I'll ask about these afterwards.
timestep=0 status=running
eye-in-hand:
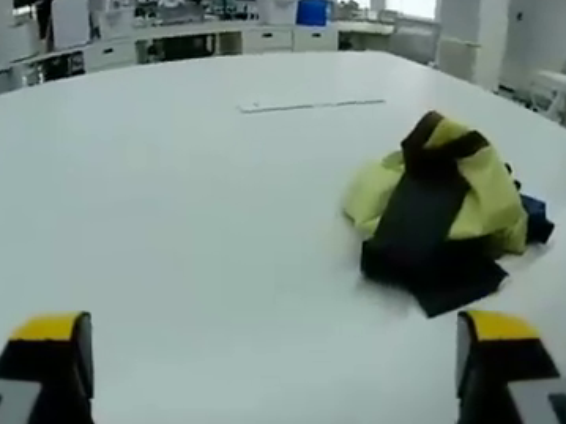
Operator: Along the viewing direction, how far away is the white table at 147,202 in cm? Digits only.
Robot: 32.3
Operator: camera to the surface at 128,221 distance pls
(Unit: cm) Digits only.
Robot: 29.6
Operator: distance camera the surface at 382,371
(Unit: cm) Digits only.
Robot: 18.2
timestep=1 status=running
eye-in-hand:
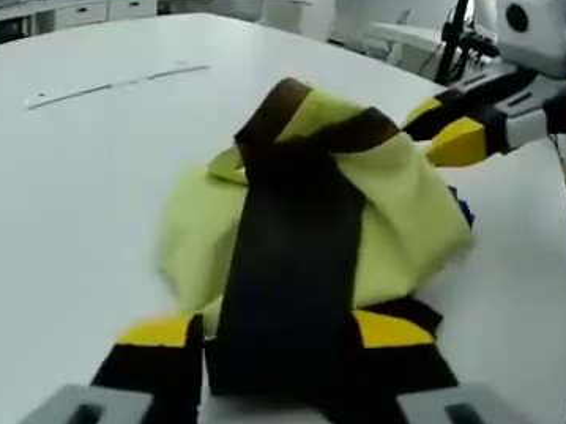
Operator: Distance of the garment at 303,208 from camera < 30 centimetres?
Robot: yep
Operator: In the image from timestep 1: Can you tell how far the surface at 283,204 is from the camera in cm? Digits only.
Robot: 16.2
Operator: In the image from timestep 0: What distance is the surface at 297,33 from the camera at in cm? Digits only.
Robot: 231.3
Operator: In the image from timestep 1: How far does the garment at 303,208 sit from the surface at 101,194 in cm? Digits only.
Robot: 15.7
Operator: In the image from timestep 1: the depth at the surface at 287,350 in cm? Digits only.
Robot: 12.5
